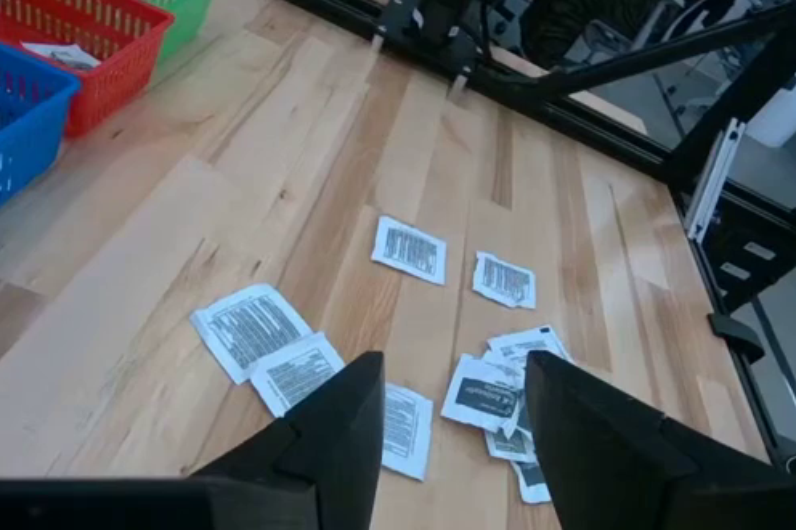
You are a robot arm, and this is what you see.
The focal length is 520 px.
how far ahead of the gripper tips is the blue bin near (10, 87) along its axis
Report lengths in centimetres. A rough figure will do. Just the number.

22

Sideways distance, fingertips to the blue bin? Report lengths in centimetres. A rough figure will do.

24 to the left

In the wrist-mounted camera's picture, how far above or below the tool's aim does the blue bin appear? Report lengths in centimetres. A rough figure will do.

6 up

